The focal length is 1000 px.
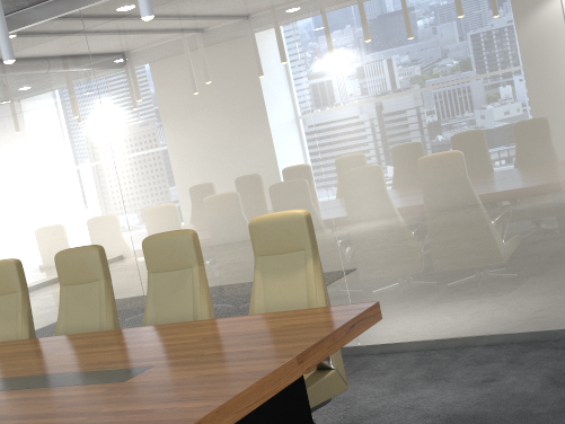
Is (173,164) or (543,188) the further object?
(173,164)

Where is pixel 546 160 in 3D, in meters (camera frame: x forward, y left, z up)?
(7.27, -1.85, 0.36)

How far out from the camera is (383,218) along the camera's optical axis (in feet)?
25.9

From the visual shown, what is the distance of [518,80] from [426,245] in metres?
1.40

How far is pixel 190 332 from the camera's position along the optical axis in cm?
568

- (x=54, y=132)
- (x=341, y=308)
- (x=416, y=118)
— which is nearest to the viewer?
(x=341, y=308)

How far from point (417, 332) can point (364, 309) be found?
2.71 m

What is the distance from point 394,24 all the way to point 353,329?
3.20 meters

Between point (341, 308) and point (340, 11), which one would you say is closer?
point (341, 308)

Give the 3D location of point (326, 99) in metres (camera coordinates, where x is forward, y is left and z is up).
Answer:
(7.93, -0.34, 0.88)

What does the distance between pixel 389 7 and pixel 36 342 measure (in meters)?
3.57

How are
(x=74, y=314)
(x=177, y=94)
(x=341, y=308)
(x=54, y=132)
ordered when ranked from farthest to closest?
(x=54, y=132) > (x=177, y=94) > (x=74, y=314) > (x=341, y=308)

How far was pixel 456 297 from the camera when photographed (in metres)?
7.73

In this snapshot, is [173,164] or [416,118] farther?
[173,164]

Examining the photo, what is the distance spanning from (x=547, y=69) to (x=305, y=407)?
3.41m

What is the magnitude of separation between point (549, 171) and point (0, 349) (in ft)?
13.1

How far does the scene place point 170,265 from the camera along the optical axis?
669 cm

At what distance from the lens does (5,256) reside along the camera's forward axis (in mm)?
9718

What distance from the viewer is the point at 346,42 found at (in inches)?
306

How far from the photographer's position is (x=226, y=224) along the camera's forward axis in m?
8.52

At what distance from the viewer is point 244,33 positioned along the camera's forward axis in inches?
321

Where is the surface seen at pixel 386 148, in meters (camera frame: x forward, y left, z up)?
(7.78, -0.79, 0.49)

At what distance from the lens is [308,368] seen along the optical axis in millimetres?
4638
